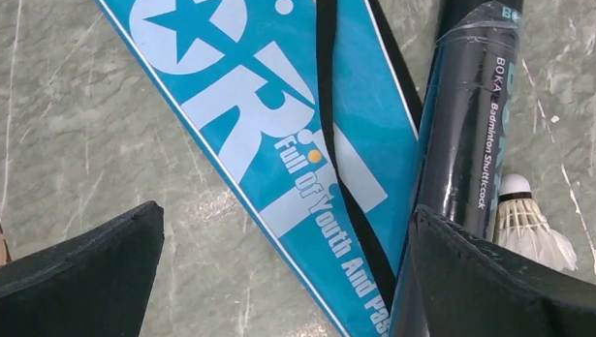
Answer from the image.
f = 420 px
Find the distance between the bag seen at x=213, y=52 and the camera. Use a full sentence.
=> The camera is separated from the bag seen at x=213, y=52 by 371 mm.
Estimate how far from the lens the spot at pixel x=501, y=119 is. Use a full sentence.
=> In this image, the depth of the spot at pixel x=501, y=119 is roughly 310 mm.
Tell me how far into the scene the spot at pixel x=41, y=318 sits, measured from the camera. Use a full sentence.
=> The distance from the camera to the spot at pixel x=41, y=318 is 80 mm.
What's the depth of the spot at pixel x=415, y=5 in this frame? Use a full sentence.
=> Looking through the camera, the spot at pixel x=415, y=5 is about 379 mm away.
Which is farther away in this picture, the spot at pixel x=59, y=254 or the spot at pixel x=70, y=147? Use a full sentence.
=> Between the spot at pixel x=59, y=254 and the spot at pixel x=70, y=147, the more distant from the lens is the spot at pixel x=70, y=147.
How far away from the viewer does the spot at pixel x=248, y=21 sit? Use a full sentence.
=> From the viewpoint of this photo, the spot at pixel x=248, y=21 is 372 mm away.
